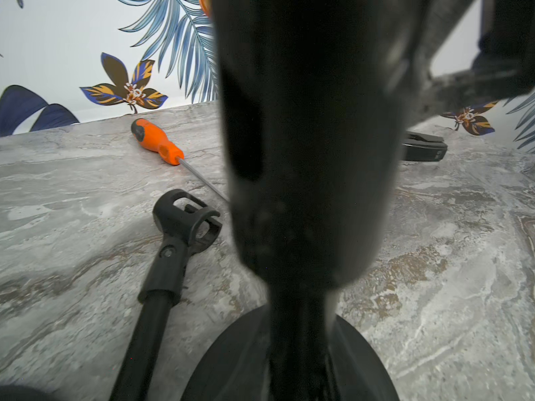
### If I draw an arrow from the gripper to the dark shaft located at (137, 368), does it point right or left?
left

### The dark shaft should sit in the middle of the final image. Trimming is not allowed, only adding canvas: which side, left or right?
left

